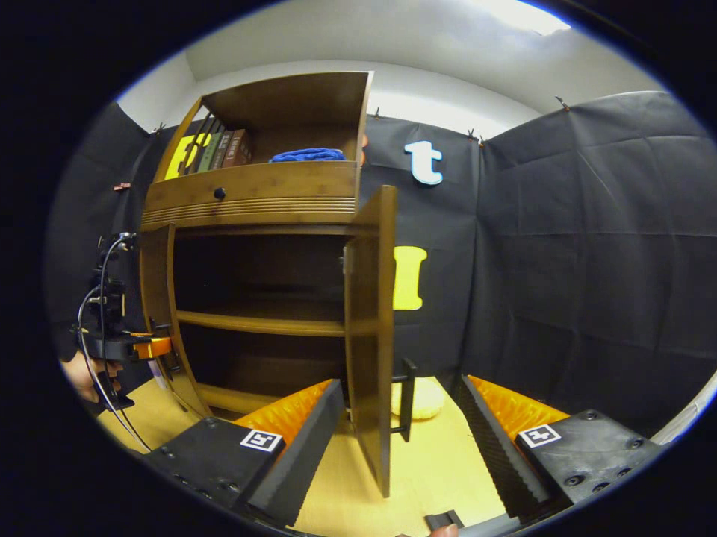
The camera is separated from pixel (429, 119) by 1085 mm.
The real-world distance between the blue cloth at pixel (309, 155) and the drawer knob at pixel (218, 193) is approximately 243 mm.
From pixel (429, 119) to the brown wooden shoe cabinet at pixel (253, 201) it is 1204 mm.
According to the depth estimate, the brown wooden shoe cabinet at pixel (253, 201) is 437 mm from the camera.
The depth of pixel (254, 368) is 814 mm.
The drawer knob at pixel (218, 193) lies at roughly 412 mm from the camera.
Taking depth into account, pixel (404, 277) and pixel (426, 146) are 785 mm apart.
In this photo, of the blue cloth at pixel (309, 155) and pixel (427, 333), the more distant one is pixel (427, 333).
